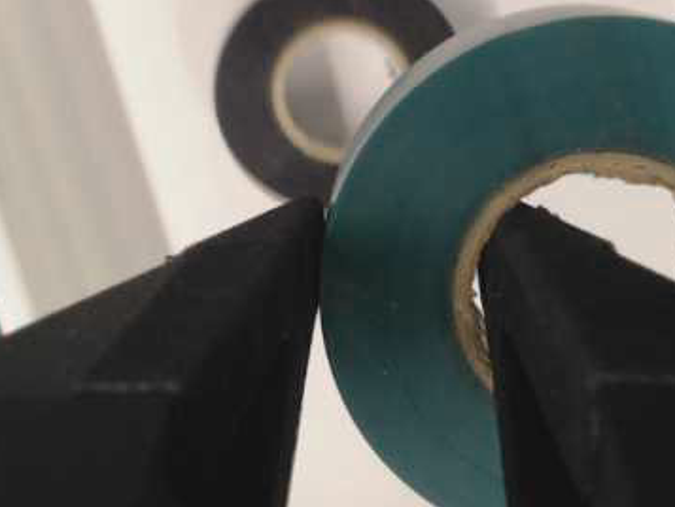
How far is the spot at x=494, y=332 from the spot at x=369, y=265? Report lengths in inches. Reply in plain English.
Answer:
I'd say 0.7 inches.
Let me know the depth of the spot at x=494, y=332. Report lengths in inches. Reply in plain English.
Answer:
Close to 5.7 inches.
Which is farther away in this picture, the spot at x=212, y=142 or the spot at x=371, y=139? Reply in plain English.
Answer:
My answer is the spot at x=212, y=142.
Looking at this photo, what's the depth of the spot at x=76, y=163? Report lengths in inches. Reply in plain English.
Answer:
The spot at x=76, y=163 sits about 13.2 inches away.
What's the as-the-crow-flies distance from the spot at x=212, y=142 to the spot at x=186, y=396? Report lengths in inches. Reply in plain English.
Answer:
Around 9.8 inches, point to point.
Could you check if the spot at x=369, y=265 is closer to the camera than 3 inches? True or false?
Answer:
False
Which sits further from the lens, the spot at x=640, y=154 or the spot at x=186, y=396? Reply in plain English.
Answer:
It would be the spot at x=640, y=154.
